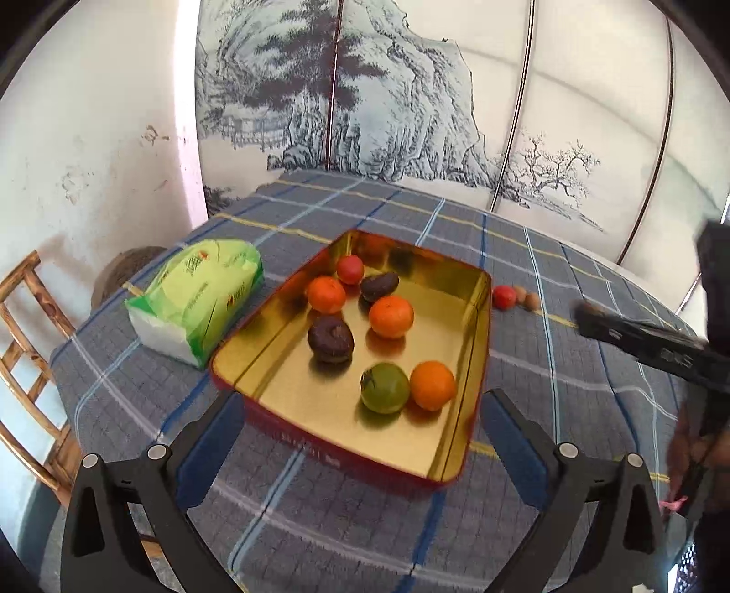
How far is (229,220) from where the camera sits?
433mm

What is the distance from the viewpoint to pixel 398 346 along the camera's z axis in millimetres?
265

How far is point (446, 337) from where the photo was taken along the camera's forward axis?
0.281 m

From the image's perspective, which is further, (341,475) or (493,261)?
(493,261)

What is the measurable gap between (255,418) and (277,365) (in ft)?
0.221

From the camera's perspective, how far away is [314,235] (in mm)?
412

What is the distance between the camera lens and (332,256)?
311 mm

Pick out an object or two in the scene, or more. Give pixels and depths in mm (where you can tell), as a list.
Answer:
- red fruit (504, 297): 312 mm
- tin (475, 365)
- green packet (201, 297): 211 mm
- green fruit (384, 388): 192 mm

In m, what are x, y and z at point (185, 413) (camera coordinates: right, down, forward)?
(-0.145, 0.084, 0.185)

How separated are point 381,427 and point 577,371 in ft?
0.811

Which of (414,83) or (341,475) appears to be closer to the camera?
(341,475)

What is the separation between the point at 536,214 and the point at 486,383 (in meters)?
0.681

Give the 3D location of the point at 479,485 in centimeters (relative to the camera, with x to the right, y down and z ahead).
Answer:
(8.7, 13.1, 16.8)

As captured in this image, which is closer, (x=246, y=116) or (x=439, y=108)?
(x=439, y=108)

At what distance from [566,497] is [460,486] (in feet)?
0.502

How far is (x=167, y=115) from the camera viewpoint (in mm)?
605

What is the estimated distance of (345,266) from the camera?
31.0 cm

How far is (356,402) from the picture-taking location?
218mm
